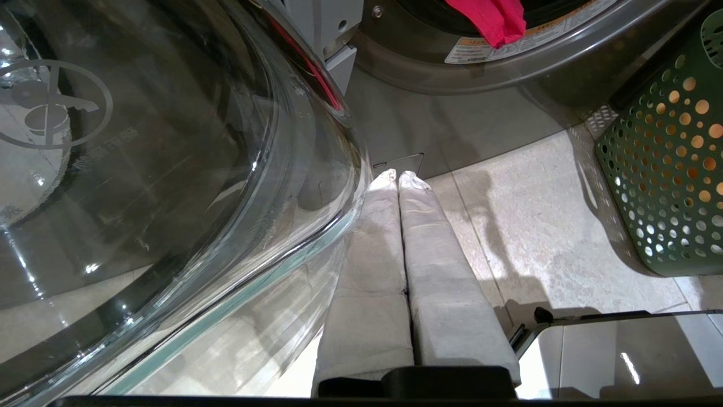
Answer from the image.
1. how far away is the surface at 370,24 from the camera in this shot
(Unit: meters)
That's 0.395 m.
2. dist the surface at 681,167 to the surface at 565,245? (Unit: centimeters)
About 23.5 cm apart.
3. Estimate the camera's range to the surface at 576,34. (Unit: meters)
Its depth is about 0.506 m.
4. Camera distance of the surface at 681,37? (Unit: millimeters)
Maybe 586 mm.
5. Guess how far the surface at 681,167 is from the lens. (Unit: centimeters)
Around 59.0 cm.
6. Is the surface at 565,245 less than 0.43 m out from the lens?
no
